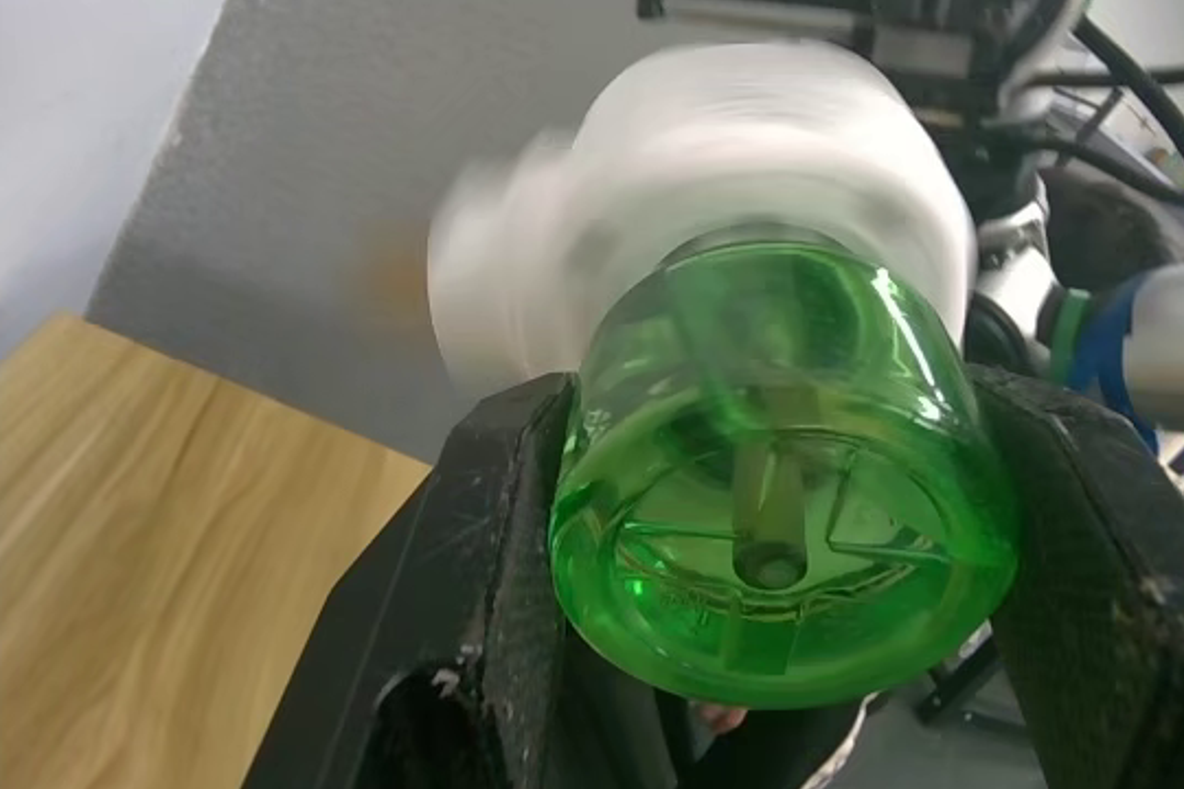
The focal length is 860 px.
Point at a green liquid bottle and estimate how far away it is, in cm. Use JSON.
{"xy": [786, 522], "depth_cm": 7.9}
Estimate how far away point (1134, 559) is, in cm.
6.1
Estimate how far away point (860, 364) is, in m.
0.077
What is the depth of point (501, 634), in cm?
6.2
